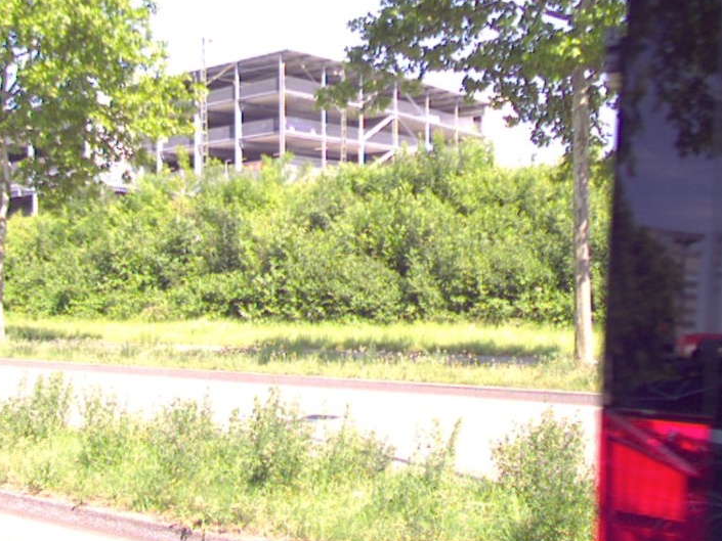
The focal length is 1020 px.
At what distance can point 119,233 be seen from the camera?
39.9 meters

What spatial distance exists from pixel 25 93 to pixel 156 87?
10.6 feet

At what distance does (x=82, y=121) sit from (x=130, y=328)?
42.1 ft

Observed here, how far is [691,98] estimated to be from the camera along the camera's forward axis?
157 cm

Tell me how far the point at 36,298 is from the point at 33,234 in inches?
482

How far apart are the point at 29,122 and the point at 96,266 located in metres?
20.1

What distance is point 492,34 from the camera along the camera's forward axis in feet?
5.72

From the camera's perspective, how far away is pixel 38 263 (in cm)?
4565

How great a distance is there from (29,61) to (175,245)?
16300 mm

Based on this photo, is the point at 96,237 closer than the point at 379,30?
No

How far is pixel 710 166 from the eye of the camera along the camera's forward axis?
4.97 ft

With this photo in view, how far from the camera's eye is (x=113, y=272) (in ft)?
130

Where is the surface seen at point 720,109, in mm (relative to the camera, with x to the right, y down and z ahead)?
(490, -216, 1445)

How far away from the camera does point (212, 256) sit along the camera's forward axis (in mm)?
38520

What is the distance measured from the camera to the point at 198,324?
3336 cm

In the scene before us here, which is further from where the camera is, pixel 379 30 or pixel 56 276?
pixel 56 276

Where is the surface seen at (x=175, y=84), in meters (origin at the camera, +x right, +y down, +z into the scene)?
(-4.29, -4.14, 23.11)

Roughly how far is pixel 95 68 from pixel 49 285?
18099 millimetres

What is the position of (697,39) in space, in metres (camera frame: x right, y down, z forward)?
(0.49, -0.33, 1.53)

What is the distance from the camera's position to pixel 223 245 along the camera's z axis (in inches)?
1386
